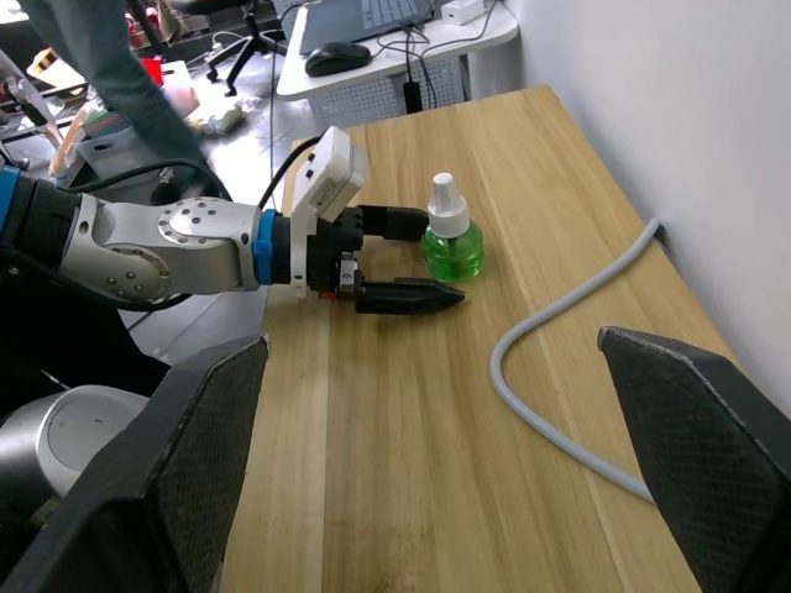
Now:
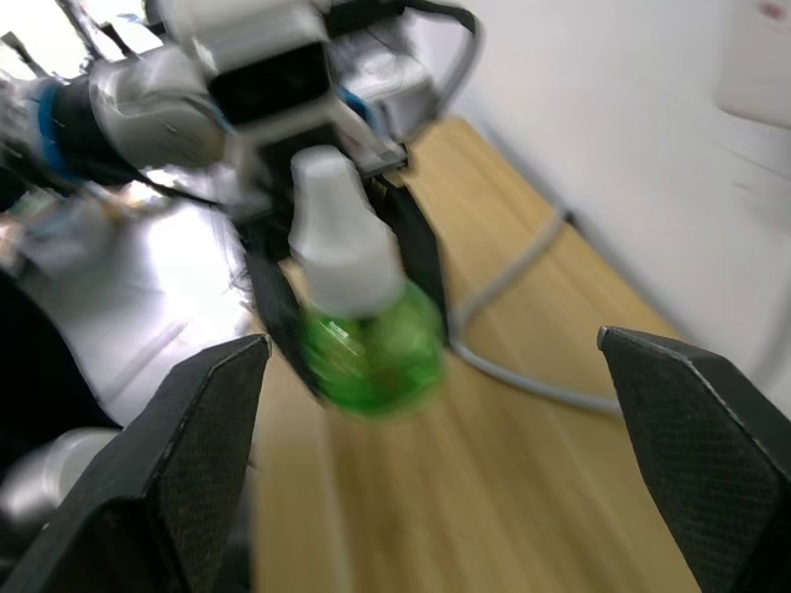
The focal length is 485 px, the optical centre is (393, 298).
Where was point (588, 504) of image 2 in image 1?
out of view
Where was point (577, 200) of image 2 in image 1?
[672, 212]
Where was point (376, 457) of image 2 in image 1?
[377, 496]
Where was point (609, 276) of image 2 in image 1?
[698, 323]
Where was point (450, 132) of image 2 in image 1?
[531, 100]
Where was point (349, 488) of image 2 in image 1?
[339, 527]
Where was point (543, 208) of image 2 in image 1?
[628, 217]
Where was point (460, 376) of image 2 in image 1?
[492, 415]
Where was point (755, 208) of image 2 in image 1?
out of view
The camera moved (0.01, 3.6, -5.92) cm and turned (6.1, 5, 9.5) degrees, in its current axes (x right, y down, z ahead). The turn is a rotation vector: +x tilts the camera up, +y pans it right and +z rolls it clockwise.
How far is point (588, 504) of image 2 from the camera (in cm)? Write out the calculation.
Match in image 1: out of view, so can't triangulate
Depth ≈ 26.1 cm
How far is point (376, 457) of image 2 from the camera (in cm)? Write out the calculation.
Match in image 1: (377, 496)
Lens distortion: small
With the camera's turn undone = (377, 496) rotated by (-6.1, -5, -9.5) degrees = (372, 563)
Parallax in y = 563 − 457 = 106 px
Pixels from centre = 563 − 298 = 265 px
Depth = (focal length × move down − pixels from centre × move ahead) / parallax = (485 × 3.6 − 265 × (-5.92)) / 106 = (1746 − (-1568.8)) / 106 = 3314.8 / 106 = 31.3 cm
